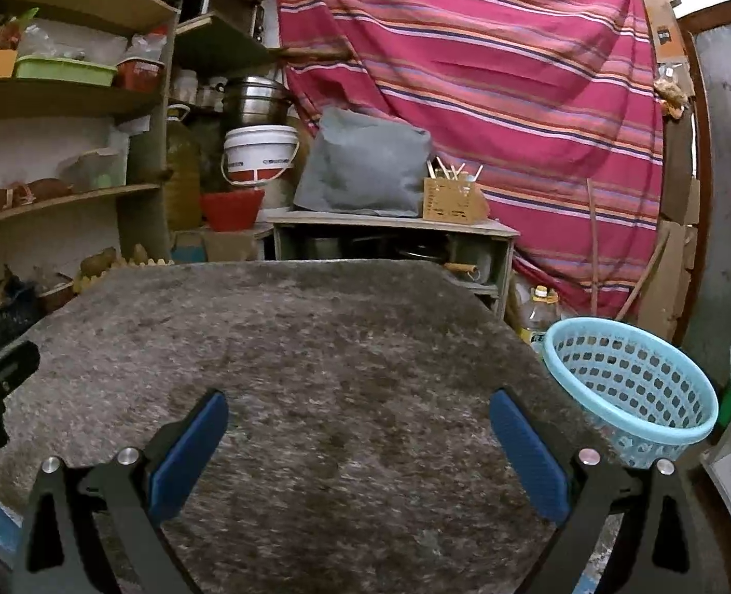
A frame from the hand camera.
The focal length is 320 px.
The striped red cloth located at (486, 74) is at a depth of 101.7 centimeters.
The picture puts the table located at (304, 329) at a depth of 36.2 centimeters.
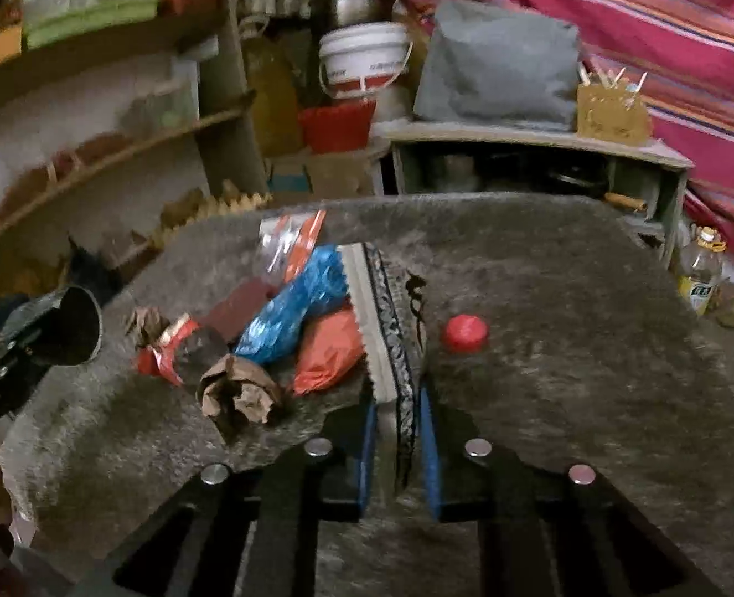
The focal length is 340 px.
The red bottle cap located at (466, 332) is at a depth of 23.6 centimeters.
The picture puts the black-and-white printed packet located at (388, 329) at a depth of 11.4 centimeters.
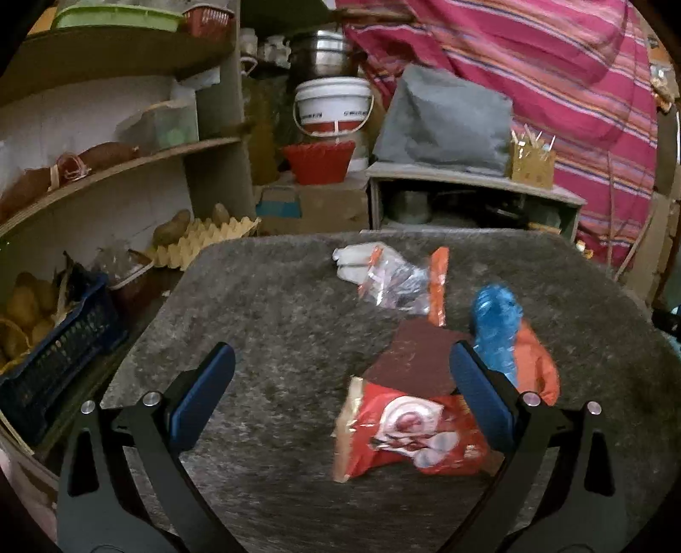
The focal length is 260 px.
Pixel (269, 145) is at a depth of 85.0 centimeters.
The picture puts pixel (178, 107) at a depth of 43.1 centimeters.
